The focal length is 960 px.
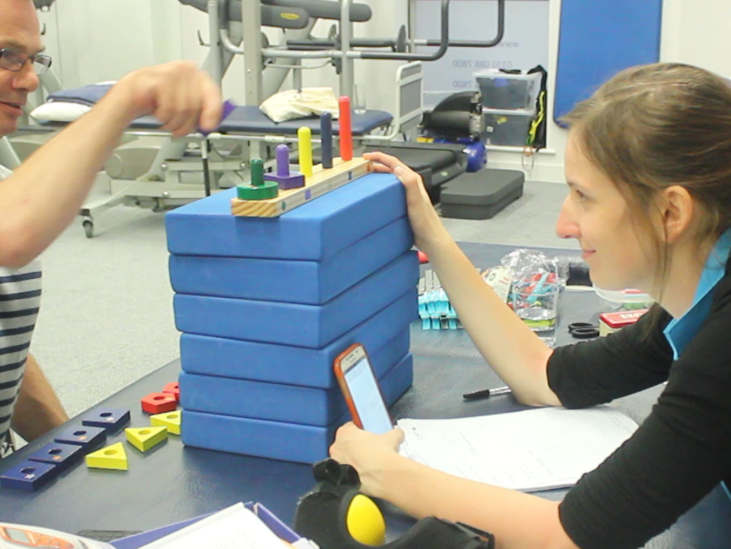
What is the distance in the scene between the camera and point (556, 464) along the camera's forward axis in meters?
1.19

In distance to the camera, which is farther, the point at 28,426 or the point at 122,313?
the point at 122,313

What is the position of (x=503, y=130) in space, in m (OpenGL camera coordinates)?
(0.84, 0.87, -5.80)

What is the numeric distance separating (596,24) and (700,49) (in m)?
0.59

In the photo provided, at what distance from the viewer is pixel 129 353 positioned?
3.23 metres

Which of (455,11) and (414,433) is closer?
(414,433)

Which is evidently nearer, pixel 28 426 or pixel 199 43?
pixel 28 426

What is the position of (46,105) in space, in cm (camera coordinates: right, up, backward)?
(-141, 74, -425)

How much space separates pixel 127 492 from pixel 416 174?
619mm

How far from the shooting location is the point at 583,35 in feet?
17.9

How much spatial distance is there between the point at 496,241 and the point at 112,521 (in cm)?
330

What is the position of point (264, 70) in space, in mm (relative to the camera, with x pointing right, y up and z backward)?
(-579, 1168, -5517)

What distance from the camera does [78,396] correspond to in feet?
9.45

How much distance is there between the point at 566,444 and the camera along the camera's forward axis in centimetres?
124

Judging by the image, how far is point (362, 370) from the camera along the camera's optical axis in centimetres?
124

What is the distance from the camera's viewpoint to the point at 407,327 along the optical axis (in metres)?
1.44

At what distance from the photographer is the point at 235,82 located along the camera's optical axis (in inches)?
244

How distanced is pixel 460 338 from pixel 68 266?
2919 mm

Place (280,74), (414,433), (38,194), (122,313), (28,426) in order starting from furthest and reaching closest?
1. (280,74)
2. (122,313)
3. (28,426)
4. (414,433)
5. (38,194)

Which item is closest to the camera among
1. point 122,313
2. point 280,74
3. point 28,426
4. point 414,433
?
point 414,433

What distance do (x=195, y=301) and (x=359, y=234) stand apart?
223 mm

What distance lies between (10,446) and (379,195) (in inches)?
29.9

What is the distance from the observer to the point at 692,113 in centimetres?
100
